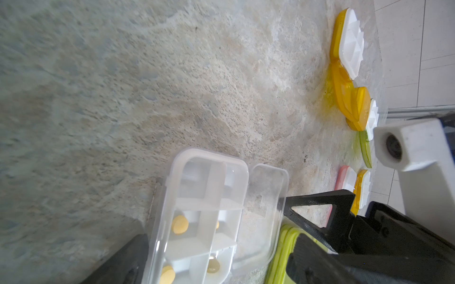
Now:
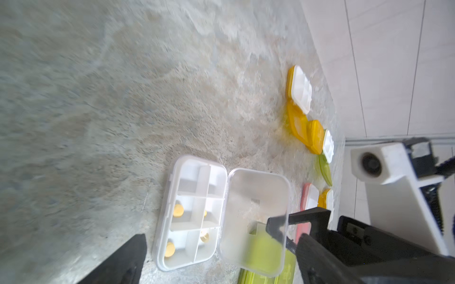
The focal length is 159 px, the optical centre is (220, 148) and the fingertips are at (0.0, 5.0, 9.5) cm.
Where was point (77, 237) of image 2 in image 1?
[59, 266]
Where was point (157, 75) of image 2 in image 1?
[156, 20]
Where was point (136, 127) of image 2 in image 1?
[130, 106]
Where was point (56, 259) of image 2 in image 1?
out of view
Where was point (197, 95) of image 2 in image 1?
[216, 53]
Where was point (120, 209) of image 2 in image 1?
[116, 222]
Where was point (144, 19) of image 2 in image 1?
out of view
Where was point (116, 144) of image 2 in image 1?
[101, 132]
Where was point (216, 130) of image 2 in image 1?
[243, 106]
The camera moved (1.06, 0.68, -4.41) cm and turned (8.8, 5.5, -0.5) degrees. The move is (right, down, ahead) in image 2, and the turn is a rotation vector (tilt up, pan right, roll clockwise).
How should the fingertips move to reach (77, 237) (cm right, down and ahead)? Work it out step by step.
Same point in image 1: (59, 266)
Lens distortion: small
Corrected for the turn = (59, 266) rotated by (-8.8, -5.5, 0.5) degrees = (-7, 327)
Disparity in y = 327 - 237 = 90 px
Pixels from centre = 327 - 148 = 179 px
Depth = (focal length * move down - pixels from centre * move ahead) / disparity = (159 * 0.68 - 179 * (-4.41)) / 90 = (108.12 - (-789.39)) / 90 = 897.51 / 90 = 10.0 cm
Right of the camera: about -9.0 cm
Down from the camera: about 5.2 cm
Offset = (right, down, depth) - fingertips = (-9.0, 5.2, 10.0) - (0.0, 5.0, 9.5) = (-9.0, 0.2, 0.5) cm
Would the fingertips close on that exact spot? no
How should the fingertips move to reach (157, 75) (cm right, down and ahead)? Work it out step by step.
Same point in image 1: (156, 20)
Lens distortion: small
Corrected for the turn = (156, 20) rotated by (-8.8, -5.5, 0.5) degrees = (146, 51)
Disparity in y = 51 - 75 = -24 px
Pixels from centre = 51 - 148 = -97 px
Depth = (focal length * move down - pixels from centre * move ahead) / disparity = (159 * 0.68 - (-97) * (-4.41)) / (-24) = (108.12 - 427.77) / (-24) = -319.65 / (-24) = 13.3 cm
Right of the camera: about -5.3 cm
Down from the camera: about -5.8 cm
Offset = (right, down, depth) - fingertips = (-5.3, -5.8, 13.3) - (0.0, 5.0, 9.5) = (-5.3, -10.8, 3.8) cm
Would the fingertips close on that exact spot? no
